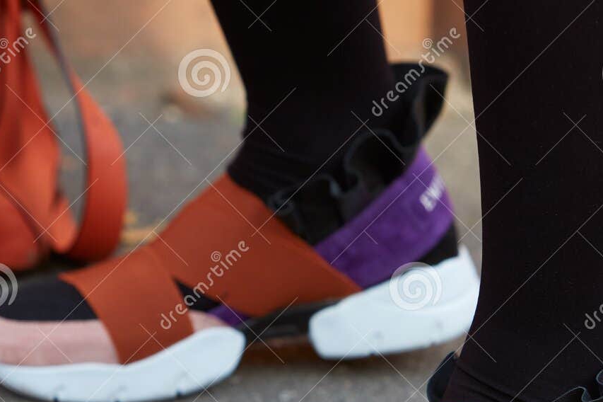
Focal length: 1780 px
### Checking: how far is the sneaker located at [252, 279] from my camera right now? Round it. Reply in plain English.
0.95 m, roughly.

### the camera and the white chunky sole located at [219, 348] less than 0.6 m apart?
no

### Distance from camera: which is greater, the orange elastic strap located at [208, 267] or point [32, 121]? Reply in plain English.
Point [32, 121] is the farther one.

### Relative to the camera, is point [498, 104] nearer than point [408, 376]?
yes

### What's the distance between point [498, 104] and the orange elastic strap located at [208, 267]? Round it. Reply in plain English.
Just about 0.28 m.

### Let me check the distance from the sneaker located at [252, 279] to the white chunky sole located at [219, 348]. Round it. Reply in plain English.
The distance is about 0.04 m.

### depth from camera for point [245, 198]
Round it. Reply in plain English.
Roughly 0.94 m from the viewpoint.

